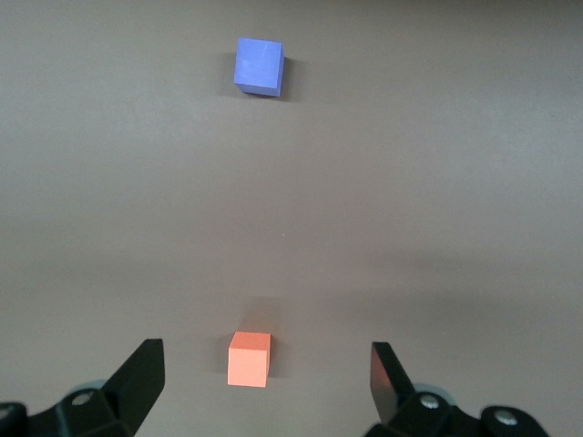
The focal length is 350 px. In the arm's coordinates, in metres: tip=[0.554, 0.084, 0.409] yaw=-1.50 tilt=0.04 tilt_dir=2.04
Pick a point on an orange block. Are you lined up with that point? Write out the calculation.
Orange block: pixel (250, 346)
Spot straight below the gripper: (293, 223)
Error right in the image ≈ -0.070 m
Error up in the image ≈ -0.192 m
Image right, in the arm's axes = (cos(yaw), sin(yaw)) = (cos(-1.50), sin(-1.50)) = (0.071, -0.997)
Image up, in the arm's axes = (-sin(yaw), cos(yaw)) = (0.997, 0.071)
Move = error right * image right + error up * image up = -0.070 * (0.071, -0.997) + (-0.192) * (0.997, 0.071) = (-0.196, 0.056) m
New position = tip + move = (0.554, 0.084) + (-0.196, 0.056) = (0.358, 0.140) m
Length of the move = sqrt((-0.196)^2 + 0.056^2) = 0.204 m
Lined up (within 0.02 m)? 0.204 >= 0.02, so no
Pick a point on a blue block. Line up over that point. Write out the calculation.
Blue block: pixel (260, 58)
Spot straight below the gripper: (293, 223)
Error right in the image ≈ -0.040 m
Error up in the image ≈ 0.236 m
Image right, in the arm's axes = (cos(yaw), sin(yaw)) = (cos(-1.50), sin(-1.50)) = (0.071, -0.997)
Image up, in the arm's axes = (-sin(yaw), cos(yaw)) = (0.997, 0.071)
Move = error right * image right + error up * image up = -0.040 * (0.071, -0.997) + 0.236 * (0.997, 0.071) = (0.232, 0.057) m
New position = tip + move = (0.554, 0.084) + (0.232, 0.057) = (0.786, 0.141) m
Length of the move = sqrt(0.232^2 + 0.057^2) = 0.239 m
Lined up to begin with (within 0.02 m)? 0.239 >= 0.02, so no
